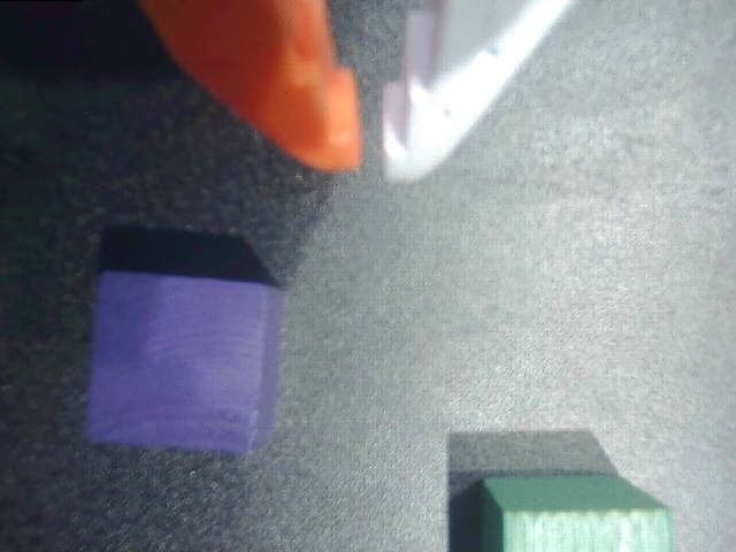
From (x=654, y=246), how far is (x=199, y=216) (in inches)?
2.65

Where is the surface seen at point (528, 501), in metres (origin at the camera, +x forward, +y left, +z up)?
(0.100, -0.018, -0.031)

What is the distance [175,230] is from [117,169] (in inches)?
0.49

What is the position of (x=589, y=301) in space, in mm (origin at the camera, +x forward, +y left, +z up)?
(111, -29, -4)

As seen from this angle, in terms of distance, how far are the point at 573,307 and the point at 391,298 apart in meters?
0.027

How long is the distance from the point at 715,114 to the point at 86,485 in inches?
4.26

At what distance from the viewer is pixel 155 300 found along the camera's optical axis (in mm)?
94

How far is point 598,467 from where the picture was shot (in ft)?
0.358

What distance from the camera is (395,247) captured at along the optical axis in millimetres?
111

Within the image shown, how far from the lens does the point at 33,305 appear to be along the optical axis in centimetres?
10.7

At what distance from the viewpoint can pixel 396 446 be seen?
0.110 meters

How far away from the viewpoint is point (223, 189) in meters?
0.111

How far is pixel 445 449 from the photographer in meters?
0.110

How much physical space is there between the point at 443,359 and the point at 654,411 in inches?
1.27

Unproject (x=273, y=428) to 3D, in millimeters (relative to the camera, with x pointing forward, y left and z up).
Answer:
(109, 18, -23)

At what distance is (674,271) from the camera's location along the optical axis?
0.361 ft

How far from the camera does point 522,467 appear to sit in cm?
11.0
